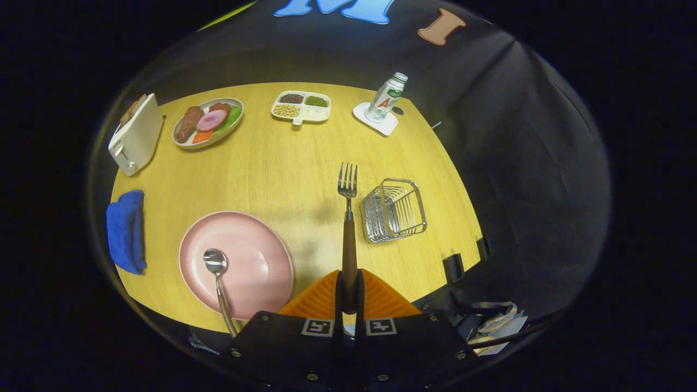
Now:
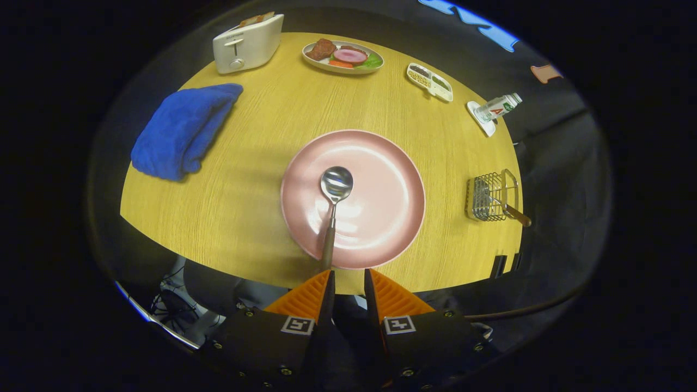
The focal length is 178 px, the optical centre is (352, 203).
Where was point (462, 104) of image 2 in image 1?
[348, 113]
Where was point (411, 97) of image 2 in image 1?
[276, 138]
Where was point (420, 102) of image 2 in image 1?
[286, 139]
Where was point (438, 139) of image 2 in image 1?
[308, 174]
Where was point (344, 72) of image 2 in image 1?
[205, 145]
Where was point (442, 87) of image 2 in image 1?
[318, 106]
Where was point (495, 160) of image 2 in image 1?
[404, 159]
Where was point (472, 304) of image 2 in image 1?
[472, 294]
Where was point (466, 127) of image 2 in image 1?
[354, 139]
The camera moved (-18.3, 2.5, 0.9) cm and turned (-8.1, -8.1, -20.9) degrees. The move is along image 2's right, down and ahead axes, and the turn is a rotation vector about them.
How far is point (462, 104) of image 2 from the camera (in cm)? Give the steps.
In image 1: (348, 113)
Lens distortion: too large to triangulate
Estimated depth ≈ 40.2 cm
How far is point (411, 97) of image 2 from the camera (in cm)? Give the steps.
In image 1: (276, 138)
Lens distortion: too large to triangulate
Estimated depth ≈ 32.6 cm
